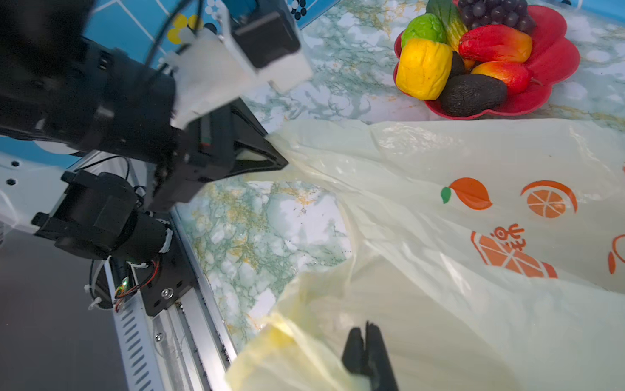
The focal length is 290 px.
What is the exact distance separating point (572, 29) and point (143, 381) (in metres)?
0.777

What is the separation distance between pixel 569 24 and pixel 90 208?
0.723m

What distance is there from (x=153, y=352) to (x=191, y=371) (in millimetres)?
65

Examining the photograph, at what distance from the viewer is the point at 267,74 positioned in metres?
0.175

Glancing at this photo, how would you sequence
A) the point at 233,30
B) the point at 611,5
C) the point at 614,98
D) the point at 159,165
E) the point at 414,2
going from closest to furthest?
the point at 233,30 → the point at 159,165 → the point at 614,98 → the point at 611,5 → the point at 414,2

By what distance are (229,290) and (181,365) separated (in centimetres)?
9.2

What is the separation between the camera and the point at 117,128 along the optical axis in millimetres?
184

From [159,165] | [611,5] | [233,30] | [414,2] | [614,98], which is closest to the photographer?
[233,30]

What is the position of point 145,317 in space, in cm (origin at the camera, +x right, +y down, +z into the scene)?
(-22.0, 15.3, 44.2)

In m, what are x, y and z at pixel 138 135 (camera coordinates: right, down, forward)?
(-0.103, -0.035, 0.192)

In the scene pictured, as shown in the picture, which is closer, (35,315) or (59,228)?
(59,228)

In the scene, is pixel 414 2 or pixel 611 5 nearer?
pixel 611 5

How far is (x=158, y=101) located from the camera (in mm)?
190

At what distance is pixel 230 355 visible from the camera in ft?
1.232

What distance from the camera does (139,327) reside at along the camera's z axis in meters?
0.440

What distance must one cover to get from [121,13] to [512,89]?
660 millimetres

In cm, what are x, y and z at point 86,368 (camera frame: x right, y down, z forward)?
(-28.7, 20.8, 44.3)

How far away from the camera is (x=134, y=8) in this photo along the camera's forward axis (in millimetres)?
553

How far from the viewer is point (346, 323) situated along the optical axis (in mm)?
312

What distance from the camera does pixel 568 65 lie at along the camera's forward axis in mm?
316

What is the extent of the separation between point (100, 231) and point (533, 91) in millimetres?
564

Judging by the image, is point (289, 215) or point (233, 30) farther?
point (289, 215)

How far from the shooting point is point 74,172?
388 millimetres
